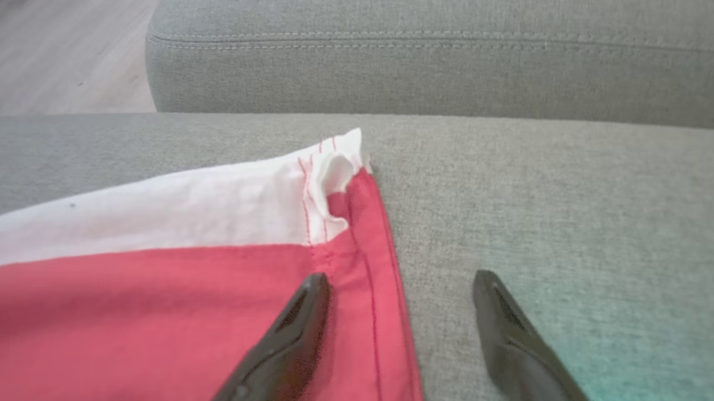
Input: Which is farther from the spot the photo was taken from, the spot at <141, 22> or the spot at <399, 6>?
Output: The spot at <141, 22>.
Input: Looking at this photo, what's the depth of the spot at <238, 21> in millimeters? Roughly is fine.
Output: Roughly 310 millimeters.
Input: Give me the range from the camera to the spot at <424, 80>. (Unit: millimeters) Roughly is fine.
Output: Roughly 274 millimeters.
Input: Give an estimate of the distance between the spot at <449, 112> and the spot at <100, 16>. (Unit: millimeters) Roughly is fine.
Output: Roughly 1438 millimeters.
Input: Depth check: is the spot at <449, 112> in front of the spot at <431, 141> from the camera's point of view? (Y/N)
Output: N.
